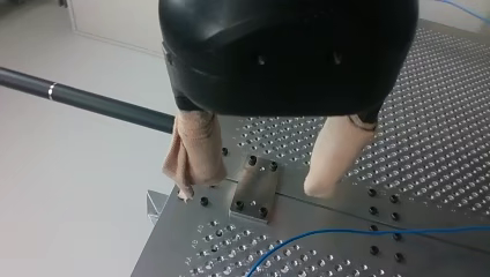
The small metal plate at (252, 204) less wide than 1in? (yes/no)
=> no
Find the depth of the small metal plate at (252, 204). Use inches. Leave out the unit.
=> 17.1
